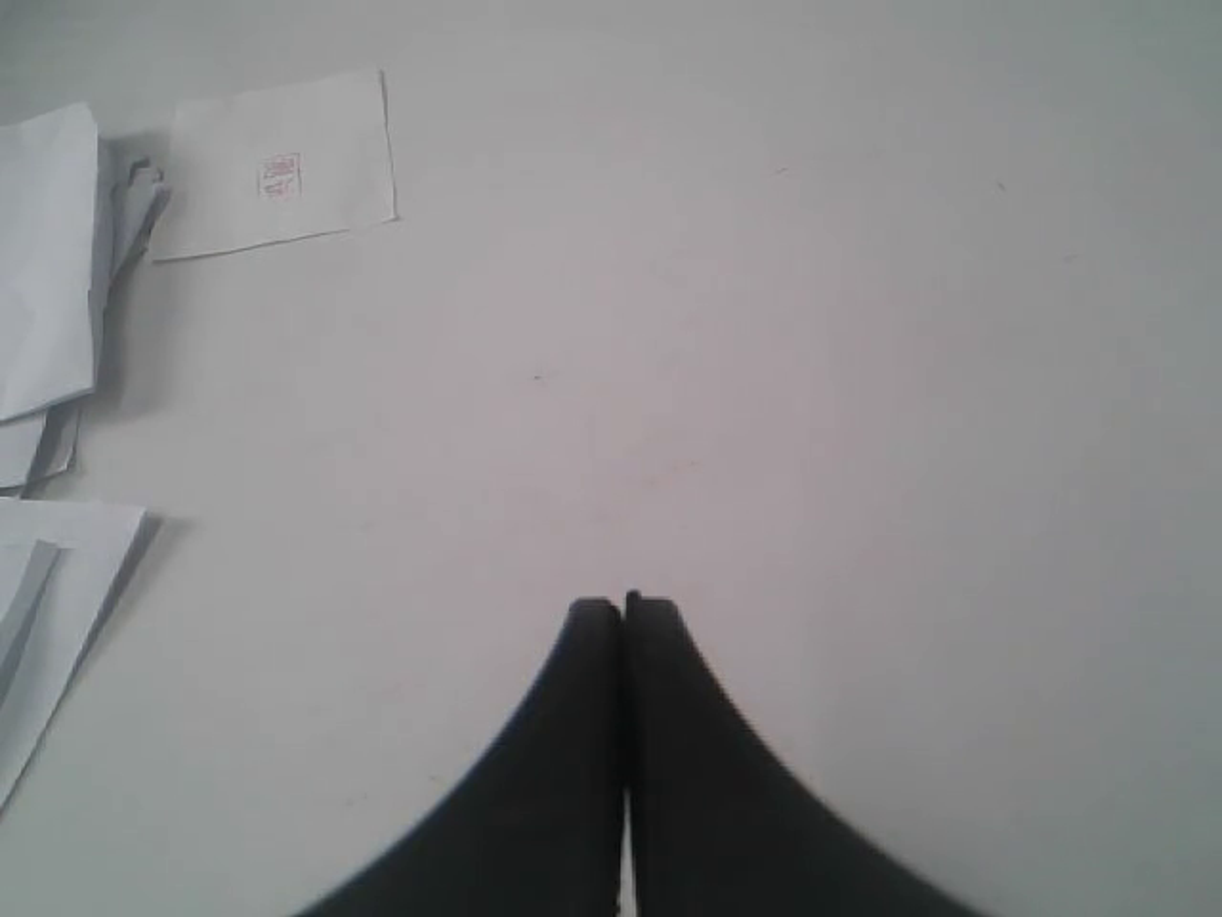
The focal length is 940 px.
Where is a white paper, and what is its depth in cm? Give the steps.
Position in the image: (287, 163)
Edge pixels: (173, 183), (387, 144)
Span in pixels = √((387 - 173)² + (183 - 144)²) = 218 px
True span ≈ 8.4 cm
Distance from the camera = focal length × true span / span in pixels = 940 × 8.4 / 218 = 36.2 cm
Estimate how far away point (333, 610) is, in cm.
25.6
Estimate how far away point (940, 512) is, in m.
0.264
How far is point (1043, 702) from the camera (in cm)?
22.7
